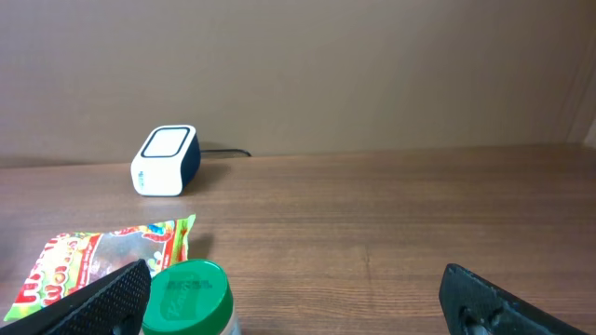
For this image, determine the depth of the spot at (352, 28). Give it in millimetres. 521
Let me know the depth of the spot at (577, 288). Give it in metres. 0.297
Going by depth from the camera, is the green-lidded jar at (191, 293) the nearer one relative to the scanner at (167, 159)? yes
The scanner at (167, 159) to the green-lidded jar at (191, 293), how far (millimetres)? 330
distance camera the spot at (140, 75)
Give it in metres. 0.574
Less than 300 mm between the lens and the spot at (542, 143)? no
